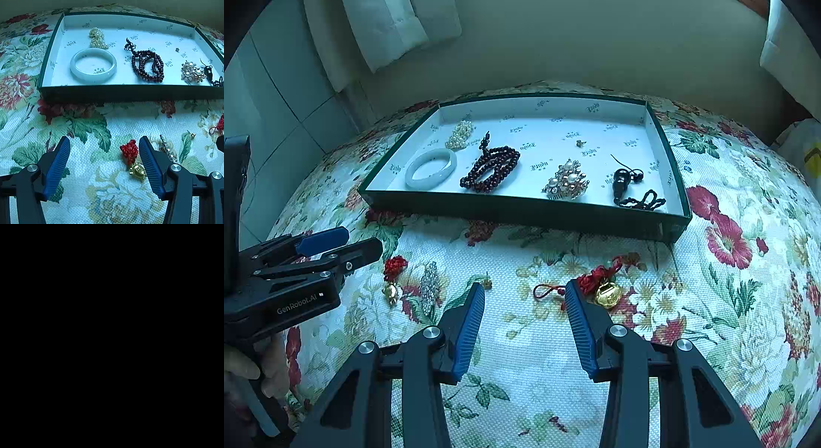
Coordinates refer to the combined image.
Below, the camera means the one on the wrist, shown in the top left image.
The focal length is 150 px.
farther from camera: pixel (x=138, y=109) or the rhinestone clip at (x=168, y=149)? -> Pixel (x=138, y=109).
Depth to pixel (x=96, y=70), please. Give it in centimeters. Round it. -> 21 centimeters.
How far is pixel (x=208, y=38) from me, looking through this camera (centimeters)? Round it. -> 38 centimeters.
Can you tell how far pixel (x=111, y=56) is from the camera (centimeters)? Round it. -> 21 centimeters.
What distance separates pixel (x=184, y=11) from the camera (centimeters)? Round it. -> 47 centimeters.
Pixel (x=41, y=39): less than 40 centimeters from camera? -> Yep.
